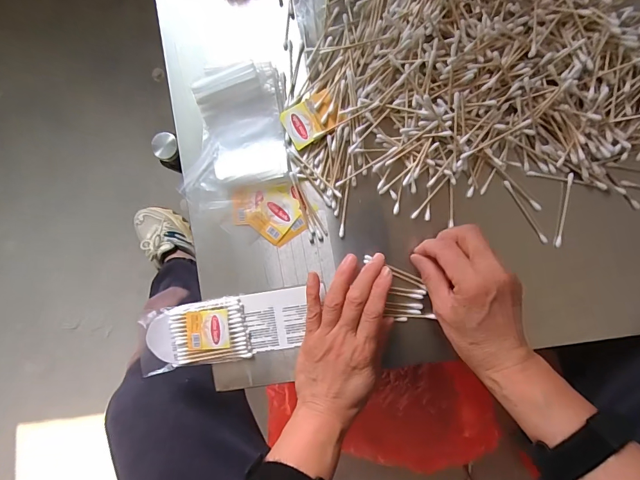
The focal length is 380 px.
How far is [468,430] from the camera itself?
21.49 inches

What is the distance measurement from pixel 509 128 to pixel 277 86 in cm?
23.0

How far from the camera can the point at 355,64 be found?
38.1 cm

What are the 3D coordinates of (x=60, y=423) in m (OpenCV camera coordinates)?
(-0.637, 0.449, 0.935)

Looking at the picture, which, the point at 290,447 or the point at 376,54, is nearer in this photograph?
the point at 290,447

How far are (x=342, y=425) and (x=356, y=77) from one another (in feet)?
1.085

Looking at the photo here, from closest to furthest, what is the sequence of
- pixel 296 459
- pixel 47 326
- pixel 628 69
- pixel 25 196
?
1. pixel 296 459
2. pixel 628 69
3. pixel 47 326
4. pixel 25 196

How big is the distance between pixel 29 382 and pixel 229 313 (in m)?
0.806

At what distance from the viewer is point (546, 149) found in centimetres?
36.9

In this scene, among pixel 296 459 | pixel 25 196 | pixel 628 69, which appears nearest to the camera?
pixel 296 459

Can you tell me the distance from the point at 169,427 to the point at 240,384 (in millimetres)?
99

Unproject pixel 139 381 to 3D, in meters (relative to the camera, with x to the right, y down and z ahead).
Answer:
(-0.206, 0.162, 0.436)

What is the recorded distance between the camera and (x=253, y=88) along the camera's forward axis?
38.2cm

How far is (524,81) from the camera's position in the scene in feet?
1.125

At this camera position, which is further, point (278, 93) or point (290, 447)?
point (278, 93)

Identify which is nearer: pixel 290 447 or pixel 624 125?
pixel 290 447

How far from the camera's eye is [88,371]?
943 millimetres

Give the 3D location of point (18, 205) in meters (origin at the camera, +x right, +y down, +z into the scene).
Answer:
(-0.774, -0.090, 0.979)

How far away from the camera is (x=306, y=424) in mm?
337

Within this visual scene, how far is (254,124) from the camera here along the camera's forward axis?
0.386 meters

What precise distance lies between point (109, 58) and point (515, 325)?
1.112 meters

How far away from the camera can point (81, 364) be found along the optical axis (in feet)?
3.043

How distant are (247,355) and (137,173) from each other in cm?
76.0
